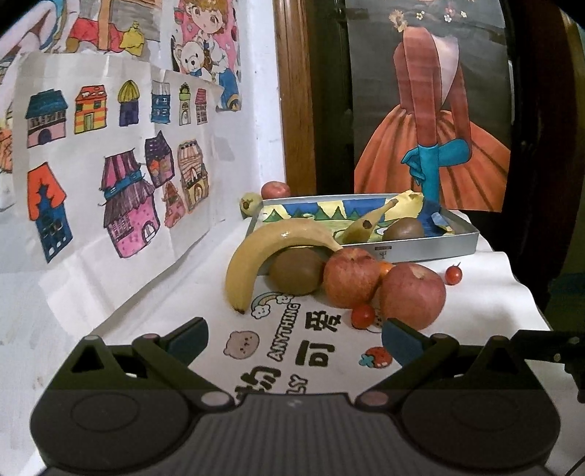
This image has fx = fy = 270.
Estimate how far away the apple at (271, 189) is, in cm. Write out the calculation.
True size ~ 6.7 cm
Edge pixels: (260, 191), (289, 188)
Size in the image = sqrt((289 - 260)**2 + (191 - 188)**2) = 29 px
Distance = focal length * true size / size in the image = 270 * 6.7 / 29 = 62.4 cm
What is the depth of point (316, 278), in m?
0.30
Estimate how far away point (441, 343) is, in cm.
9.3
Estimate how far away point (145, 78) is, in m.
0.23
